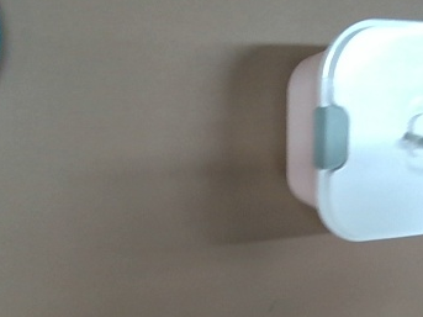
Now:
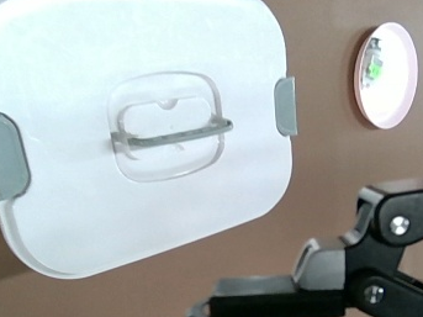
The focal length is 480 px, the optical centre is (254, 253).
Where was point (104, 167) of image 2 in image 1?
[393, 158]
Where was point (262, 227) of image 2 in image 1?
out of view
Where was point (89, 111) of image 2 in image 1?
[394, 114]
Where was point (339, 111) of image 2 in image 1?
out of view
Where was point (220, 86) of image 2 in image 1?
out of view
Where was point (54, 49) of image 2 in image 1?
[384, 66]
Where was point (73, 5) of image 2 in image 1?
[403, 35]
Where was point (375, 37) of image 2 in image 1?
out of view
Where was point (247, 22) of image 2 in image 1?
out of view
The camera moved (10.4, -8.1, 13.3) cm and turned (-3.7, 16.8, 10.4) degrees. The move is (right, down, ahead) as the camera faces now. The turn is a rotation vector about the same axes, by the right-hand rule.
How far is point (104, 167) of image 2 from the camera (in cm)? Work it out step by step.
Same point in image 1: (393, 158)
Lens distortion: small
Corrected for the turn = (393, 158) rotated by (3.7, -16.8, -10.4) degrees = (229, 119)
Shift in x = 229 − 104 = 125 px
Pixels from centre = 229 − 254 = -25 px
Depth = (focal length × move right − pixels from centre × move ahead) ÷ shift = (480 × 10.4 − (-25) × 13.3) ÷ 125 = (4992 − (-332.5)) ÷ 125 = 5324.5 ÷ 125 = 42.6 cm
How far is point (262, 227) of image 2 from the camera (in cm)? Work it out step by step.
Same point in image 1: out of view, so can't triangulate
Estimated depth ≈ 77.4 cm
